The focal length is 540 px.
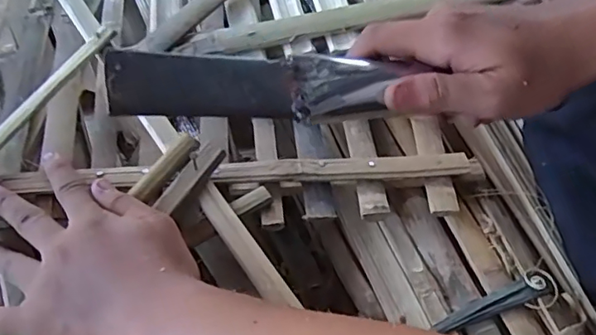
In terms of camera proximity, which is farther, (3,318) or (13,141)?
(13,141)

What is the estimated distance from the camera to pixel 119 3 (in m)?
0.509

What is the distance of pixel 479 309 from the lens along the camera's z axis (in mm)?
362

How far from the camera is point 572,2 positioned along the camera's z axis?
0.958 feet

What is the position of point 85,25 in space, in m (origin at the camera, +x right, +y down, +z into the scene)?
(-0.167, -0.112, 0.426)

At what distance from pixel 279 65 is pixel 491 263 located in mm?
216

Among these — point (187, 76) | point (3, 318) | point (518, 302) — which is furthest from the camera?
point (518, 302)

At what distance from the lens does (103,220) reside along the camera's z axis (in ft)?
1.059

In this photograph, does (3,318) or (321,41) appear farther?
(321,41)

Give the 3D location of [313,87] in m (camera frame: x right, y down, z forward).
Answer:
(0.008, -0.041, 0.279)

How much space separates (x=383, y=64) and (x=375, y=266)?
164 mm

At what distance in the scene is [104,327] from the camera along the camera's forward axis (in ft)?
0.913

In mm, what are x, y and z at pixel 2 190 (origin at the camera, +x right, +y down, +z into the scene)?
(-193, 15, 353)

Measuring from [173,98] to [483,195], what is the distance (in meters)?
0.254

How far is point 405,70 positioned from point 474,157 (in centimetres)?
16.3

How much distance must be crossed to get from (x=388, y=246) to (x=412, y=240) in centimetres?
1.8

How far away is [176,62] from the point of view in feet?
0.877

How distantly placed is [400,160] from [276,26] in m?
0.152

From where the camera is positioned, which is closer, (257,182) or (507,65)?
(507,65)

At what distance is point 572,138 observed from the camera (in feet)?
1.183

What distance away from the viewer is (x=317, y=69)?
11.22 inches

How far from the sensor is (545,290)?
36.6 cm

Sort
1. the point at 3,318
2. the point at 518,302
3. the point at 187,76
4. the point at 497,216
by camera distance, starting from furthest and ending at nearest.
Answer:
1. the point at 497,216
2. the point at 518,302
3. the point at 3,318
4. the point at 187,76
